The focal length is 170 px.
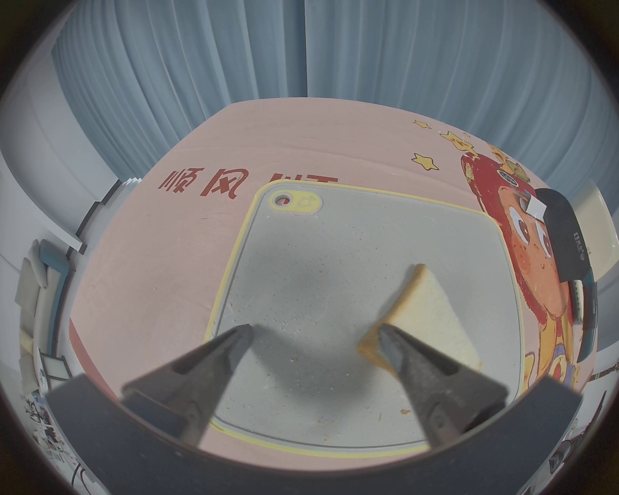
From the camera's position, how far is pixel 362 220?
0.424 ft

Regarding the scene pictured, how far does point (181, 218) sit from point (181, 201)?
0.029 metres

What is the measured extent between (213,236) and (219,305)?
61 millimetres

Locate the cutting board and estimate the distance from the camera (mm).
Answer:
[360,239], 121 mm

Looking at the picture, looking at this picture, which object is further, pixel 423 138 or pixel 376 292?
pixel 423 138

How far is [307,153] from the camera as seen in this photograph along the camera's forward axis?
7.14 inches

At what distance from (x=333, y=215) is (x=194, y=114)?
1354 mm

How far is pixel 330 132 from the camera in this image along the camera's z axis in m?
0.207

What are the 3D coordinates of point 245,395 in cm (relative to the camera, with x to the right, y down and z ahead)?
(-3.8, 8.8, 7.6)

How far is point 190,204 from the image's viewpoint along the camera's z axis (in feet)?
0.505

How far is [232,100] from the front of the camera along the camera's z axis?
0.716m

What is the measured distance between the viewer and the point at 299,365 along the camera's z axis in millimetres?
84

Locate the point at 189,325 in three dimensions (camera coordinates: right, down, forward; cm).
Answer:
(-8.5, 5.6, 9.7)

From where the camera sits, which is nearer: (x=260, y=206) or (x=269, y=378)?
(x=269, y=378)

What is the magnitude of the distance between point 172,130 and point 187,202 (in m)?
1.476

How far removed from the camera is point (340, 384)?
0.078 m

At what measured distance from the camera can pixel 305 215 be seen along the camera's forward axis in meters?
0.134

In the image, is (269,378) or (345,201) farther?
(345,201)
